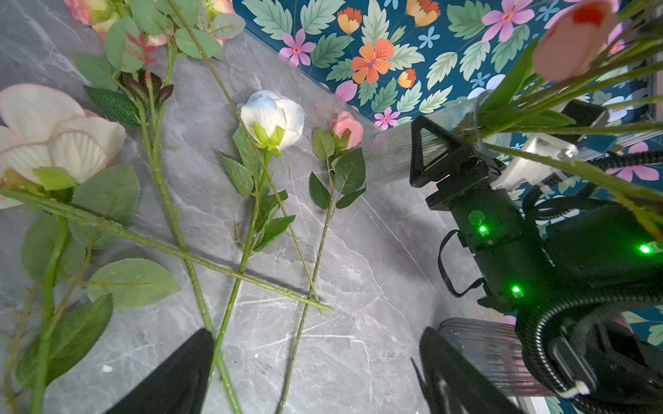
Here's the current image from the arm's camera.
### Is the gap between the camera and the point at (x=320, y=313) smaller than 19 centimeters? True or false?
false

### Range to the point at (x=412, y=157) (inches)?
It's roughly 10.0 inches from the lens.

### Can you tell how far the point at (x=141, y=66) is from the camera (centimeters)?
The camera is 20.9 centimeters from the point at (x=141, y=66).

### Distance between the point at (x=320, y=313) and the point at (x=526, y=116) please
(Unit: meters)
I'd say 0.274 meters.

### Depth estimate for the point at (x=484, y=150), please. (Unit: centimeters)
About 22.5 centimeters.

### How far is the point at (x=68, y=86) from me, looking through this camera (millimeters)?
Roughly 192 millimeters.

